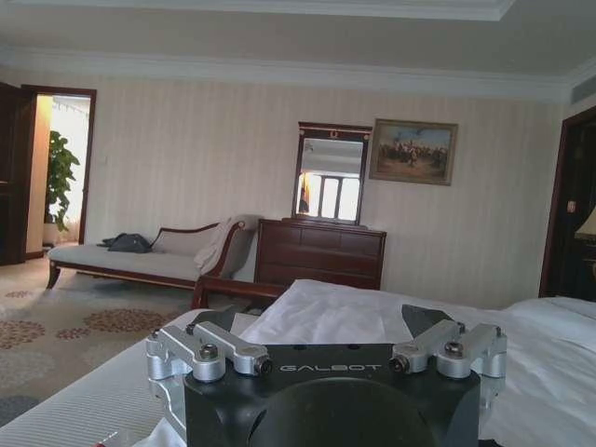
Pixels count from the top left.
Q: What's the camera depth reading for pixel (564, 415)?
A. 0.75 m
B. 0.44 m
C. 1.29 m
A: A
Q: How far from the camera would you say pixel (22, 343) is?
A. 4.52 m
B. 2.16 m
C. 1.03 m
A: B
Q: What distance separates pixel (107, 385) from the camera?
A. 0.47 m
B. 1.01 m
C. 0.22 m
A: B
Q: how far away is pixel (348, 192) from the camera in this shot
A. 7.86 m
B. 3.61 m
A: B
Q: What's the range from the camera to pixel (62, 399)?
A. 0.21 m
B. 1.93 m
C. 0.44 m
D. 0.92 m
A: D
Q: Pixel (181, 47) — depth?
A. 3.50 m
B. 2.42 m
C. 1.67 m
D. 5.06 m
A: A
Q: Tell me the distance from the camera to pixel (308, 49).
A. 5.00 m
B. 3.29 m
C. 2.16 m
D. 7.59 m
A: B
